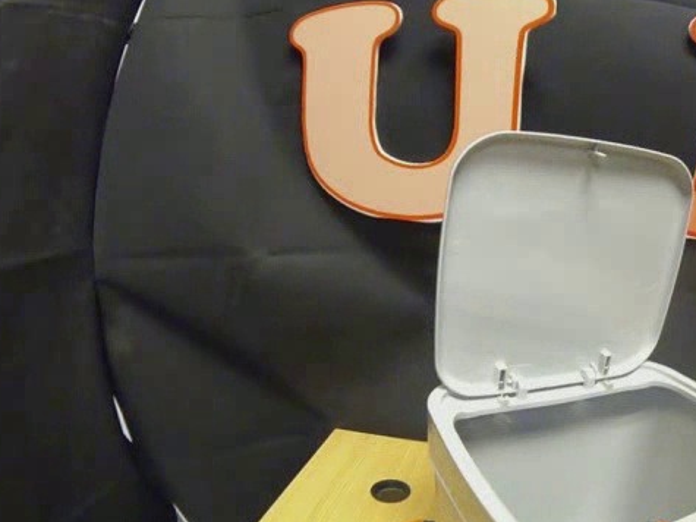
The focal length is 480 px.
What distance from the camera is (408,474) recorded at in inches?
25.28

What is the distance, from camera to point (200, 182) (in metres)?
0.62

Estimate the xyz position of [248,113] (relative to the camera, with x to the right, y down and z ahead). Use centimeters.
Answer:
(-14.8, -21.9, 59.9)

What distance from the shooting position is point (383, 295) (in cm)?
61.6

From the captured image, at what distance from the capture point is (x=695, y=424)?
279 mm

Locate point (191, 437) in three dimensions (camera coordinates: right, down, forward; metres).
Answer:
(-0.294, 0.313, 0.730)

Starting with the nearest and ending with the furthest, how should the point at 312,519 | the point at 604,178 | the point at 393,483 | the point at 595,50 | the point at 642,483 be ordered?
the point at 604,178 → the point at 642,483 → the point at 595,50 → the point at 312,519 → the point at 393,483

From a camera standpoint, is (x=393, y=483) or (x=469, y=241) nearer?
(x=469, y=241)

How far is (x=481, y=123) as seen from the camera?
48.8 centimetres

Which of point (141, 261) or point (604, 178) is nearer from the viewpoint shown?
point (604, 178)

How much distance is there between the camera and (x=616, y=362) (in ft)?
1.11

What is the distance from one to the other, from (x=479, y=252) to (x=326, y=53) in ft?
1.32

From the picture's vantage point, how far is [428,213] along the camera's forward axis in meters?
0.54

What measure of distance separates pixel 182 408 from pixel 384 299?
1.329 feet

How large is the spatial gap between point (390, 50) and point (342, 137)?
13.1cm

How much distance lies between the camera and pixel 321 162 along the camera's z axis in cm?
58.2

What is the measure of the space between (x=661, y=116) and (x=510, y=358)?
0.35 m

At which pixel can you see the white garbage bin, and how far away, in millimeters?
[614, 511], 362 millimeters
